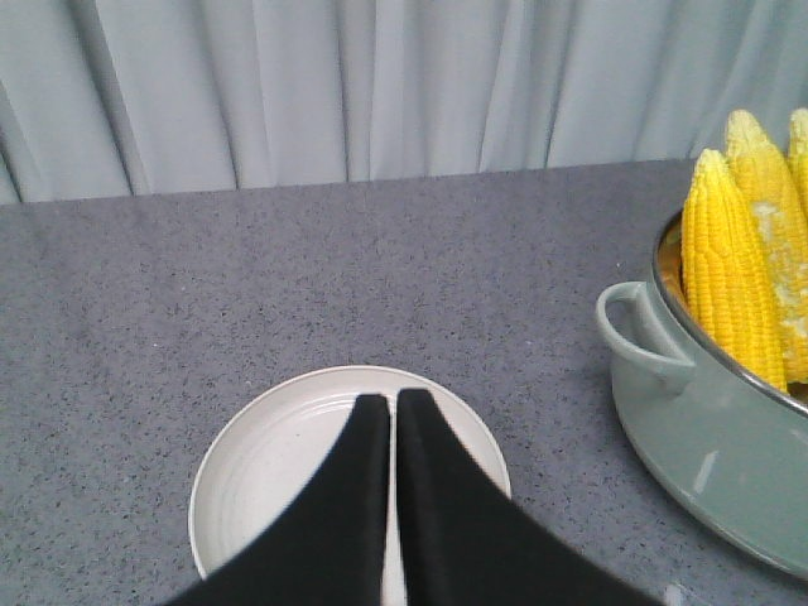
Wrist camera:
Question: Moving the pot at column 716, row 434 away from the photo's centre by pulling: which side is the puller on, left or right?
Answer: right

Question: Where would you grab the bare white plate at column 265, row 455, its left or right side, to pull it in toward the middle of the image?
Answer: right

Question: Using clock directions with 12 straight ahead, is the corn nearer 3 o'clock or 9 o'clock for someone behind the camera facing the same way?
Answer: 3 o'clock

